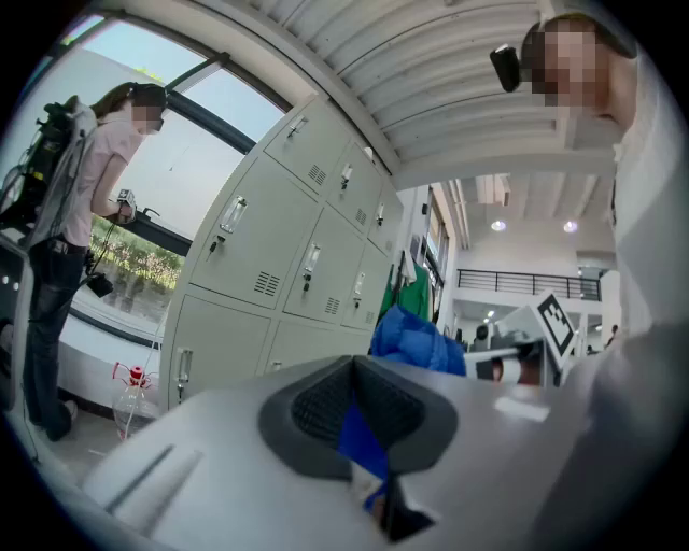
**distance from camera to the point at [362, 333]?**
83.7 cm

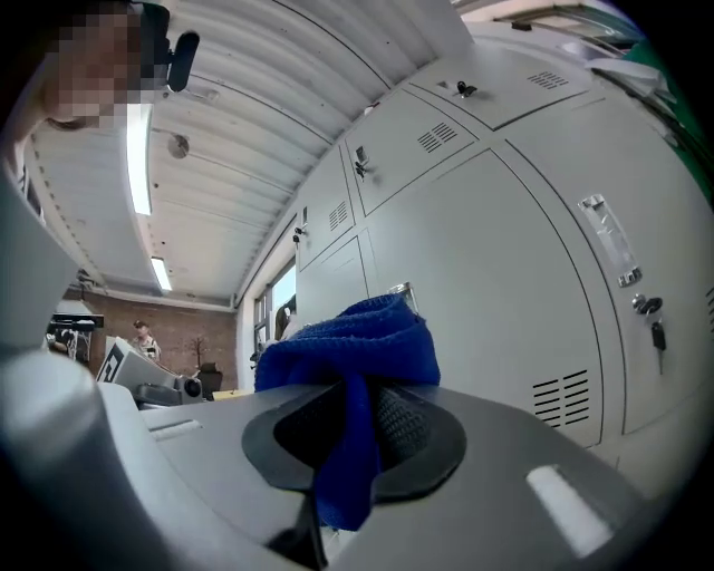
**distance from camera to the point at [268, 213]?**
196.7 cm

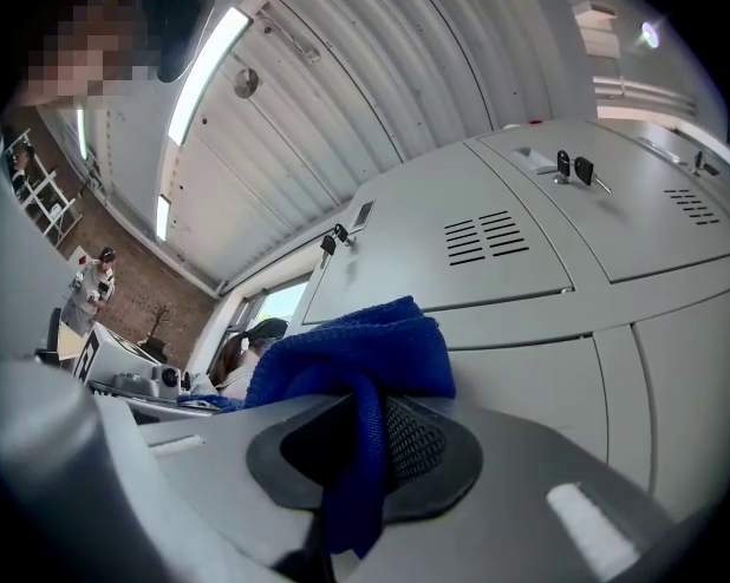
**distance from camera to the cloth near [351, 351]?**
9.1 cm

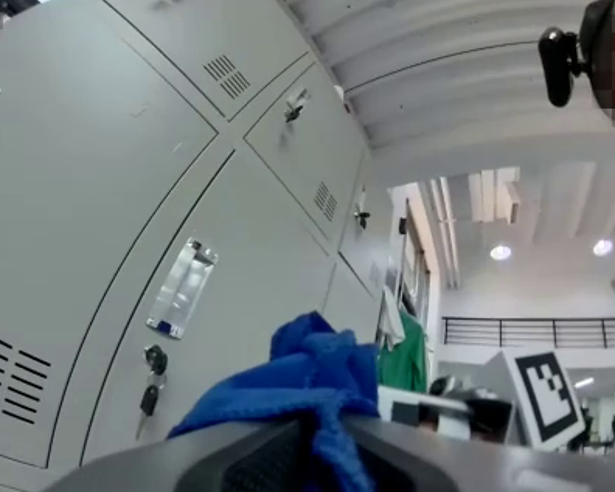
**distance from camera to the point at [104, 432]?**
13.5 cm

